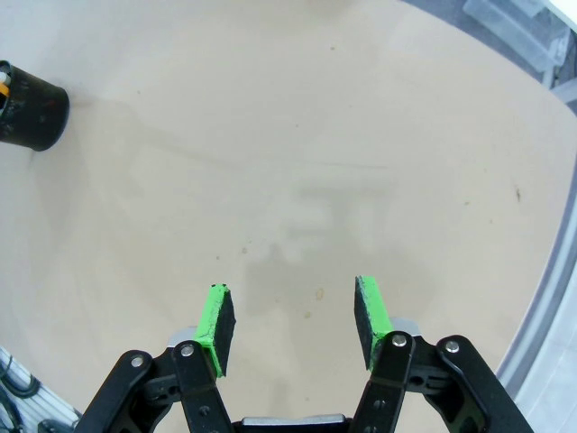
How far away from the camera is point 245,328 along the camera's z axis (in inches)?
11.14

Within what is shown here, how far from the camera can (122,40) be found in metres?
0.27

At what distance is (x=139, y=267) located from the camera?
27.5cm

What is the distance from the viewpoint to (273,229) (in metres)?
0.28

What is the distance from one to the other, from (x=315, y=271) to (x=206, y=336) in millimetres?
183

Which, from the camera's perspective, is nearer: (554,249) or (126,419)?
(126,419)

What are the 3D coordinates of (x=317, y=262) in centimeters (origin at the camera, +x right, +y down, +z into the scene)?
(2.9, 3.0, 27.9)

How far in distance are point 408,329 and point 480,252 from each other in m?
0.21

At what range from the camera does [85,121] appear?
0.910 ft

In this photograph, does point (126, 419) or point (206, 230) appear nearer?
point (126, 419)

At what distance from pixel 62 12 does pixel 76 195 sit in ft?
0.85

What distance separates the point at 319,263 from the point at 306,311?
0.04 metres

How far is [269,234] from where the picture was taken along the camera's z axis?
276mm

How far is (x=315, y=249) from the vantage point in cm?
27.9

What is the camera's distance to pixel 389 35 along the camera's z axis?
266 mm

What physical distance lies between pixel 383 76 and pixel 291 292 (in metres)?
0.21

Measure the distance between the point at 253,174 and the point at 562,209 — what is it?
0.31m

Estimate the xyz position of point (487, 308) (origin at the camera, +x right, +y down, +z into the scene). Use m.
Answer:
(0.186, 0.074, 0.254)

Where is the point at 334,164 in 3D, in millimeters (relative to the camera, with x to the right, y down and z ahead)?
(44, -53, 277)

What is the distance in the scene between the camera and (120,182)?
10.77 inches
